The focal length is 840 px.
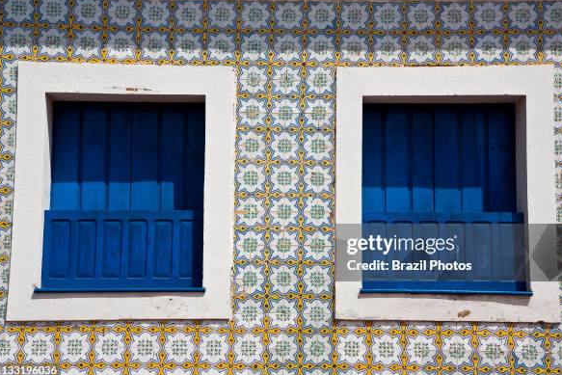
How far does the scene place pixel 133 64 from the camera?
7408 millimetres

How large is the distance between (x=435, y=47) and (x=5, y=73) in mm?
3811

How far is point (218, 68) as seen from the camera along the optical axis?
7379 millimetres

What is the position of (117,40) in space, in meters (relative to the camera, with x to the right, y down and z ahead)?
(-1.46, -1.30, 7.45)

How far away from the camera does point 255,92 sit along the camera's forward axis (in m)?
7.43

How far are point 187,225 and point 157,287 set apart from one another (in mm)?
602

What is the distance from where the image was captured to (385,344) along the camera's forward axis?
718 centimetres

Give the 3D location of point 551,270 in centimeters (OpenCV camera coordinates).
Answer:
(234, 72, 722)

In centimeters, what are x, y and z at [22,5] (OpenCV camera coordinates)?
(-229, -162, 743)

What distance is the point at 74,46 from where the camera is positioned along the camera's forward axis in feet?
24.4

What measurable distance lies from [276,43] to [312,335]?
2.59 meters

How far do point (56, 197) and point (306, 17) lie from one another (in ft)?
8.99

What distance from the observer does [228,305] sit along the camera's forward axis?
7.18m

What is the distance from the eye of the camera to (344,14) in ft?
24.6

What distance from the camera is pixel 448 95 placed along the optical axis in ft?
24.2

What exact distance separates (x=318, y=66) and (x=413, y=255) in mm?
1878

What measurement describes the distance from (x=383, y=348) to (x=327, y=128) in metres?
1.97

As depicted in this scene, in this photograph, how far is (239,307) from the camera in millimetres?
7228
